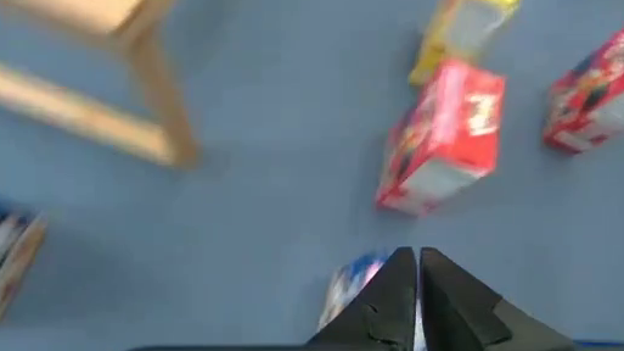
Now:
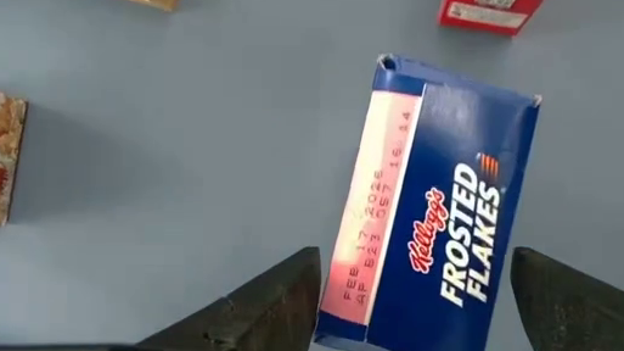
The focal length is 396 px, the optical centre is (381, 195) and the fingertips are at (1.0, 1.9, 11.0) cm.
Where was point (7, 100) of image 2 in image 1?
[38, 225]
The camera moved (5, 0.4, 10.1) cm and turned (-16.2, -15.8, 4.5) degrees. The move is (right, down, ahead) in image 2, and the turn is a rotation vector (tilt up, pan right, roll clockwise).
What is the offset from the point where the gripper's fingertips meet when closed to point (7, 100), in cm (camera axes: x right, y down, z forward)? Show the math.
Same point in image 1: (38, 225)
Lens distortion: small
Corrected for the turn = (38, 225) rotated by (16.2, 15.8, -4.5) degrees = (192, 135)
Shift in x = 192 - 7 = 185 px
Pixels from centre = 192 - 381 = -189 px
Depth = (focal length · move right - pixels from centre · move ahead) / shift = (396 · 5 - (-189) · 10.1) / 185 = (1980 - (-1908.9)) / 185 = 3888.9 / 185 = 21.0 cm
Right of the camera ≈ -20.1 cm
Down from the camera ≈ -5.1 cm
Offset = (right, down, depth) - fingertips = (-20.1, -5.1, 21.0) - (1.0, 1.9, 11.0) = (-21.1, -7.0, 10.0) cm
Between the fingers? no
